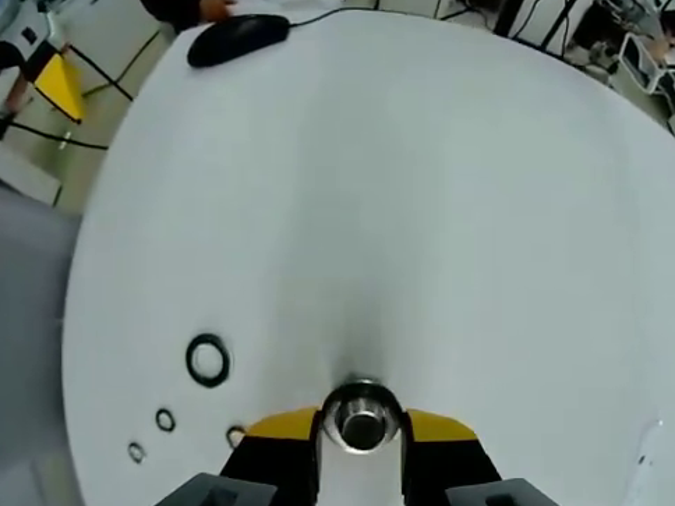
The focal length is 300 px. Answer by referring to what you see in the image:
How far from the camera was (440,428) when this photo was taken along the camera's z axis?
0.082 meters

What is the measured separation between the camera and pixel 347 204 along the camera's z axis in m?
0.193

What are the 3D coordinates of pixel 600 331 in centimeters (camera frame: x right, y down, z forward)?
(20.8, 5.5, 16.0)

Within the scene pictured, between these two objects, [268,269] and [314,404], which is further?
[268,269]

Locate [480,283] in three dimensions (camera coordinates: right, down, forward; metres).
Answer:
(0.092, 0.018, 0.175)

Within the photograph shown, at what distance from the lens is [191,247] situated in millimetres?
190

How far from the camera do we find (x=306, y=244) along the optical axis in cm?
18.6

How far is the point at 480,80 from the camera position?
22.5cm

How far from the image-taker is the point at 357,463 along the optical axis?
0.148 meters

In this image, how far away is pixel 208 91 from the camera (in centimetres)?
23.3

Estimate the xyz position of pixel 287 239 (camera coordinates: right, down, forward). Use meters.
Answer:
(-0.032, -0.009, 0.188)

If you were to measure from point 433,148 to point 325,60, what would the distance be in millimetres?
134

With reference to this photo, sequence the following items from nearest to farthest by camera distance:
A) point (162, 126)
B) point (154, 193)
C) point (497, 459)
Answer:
point (497, 459) < point (154, 193) < point (162, 126)

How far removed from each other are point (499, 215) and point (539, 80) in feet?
0.664

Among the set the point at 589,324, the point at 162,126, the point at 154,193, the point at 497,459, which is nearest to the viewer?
the point at 497,459

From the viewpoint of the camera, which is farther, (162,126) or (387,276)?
(162,126)

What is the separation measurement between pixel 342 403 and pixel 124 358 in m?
0.173

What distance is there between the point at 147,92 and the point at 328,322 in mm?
314

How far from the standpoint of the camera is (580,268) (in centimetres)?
17.4

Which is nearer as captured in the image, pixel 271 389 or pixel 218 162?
pixel 271 389

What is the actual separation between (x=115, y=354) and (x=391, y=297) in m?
0.211

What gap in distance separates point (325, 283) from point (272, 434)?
0.109 meters

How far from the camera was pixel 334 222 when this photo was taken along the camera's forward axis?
7.46 inches
